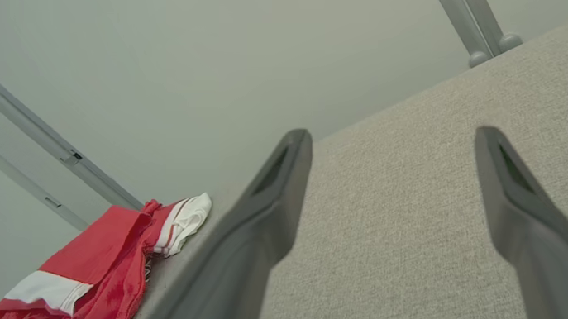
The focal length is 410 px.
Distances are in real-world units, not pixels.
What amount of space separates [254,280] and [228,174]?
1027 millimetres

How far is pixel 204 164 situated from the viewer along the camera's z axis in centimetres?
110.5

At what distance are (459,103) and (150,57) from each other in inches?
29.04

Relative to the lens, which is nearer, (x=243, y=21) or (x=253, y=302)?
(x=253, y=302)

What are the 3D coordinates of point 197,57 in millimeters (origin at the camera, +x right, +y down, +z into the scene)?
(-181, -218, 902)

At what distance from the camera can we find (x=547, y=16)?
636mm

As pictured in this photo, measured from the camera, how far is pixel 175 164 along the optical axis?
44.39 inches

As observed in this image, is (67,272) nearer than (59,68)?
Yes

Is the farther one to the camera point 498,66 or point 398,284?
point 498,66

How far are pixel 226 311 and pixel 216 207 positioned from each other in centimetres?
55.2

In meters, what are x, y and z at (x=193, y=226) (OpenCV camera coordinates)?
(-0.113, 0.086, 0.583)

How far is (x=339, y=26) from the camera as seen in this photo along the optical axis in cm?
76.7

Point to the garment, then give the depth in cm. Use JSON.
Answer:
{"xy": [72, 299], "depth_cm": 53.7}

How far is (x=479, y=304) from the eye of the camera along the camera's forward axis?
224 millimetres

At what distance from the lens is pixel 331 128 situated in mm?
925

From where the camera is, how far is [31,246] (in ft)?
3.444

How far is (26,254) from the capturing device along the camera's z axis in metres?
1.038

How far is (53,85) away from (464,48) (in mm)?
941
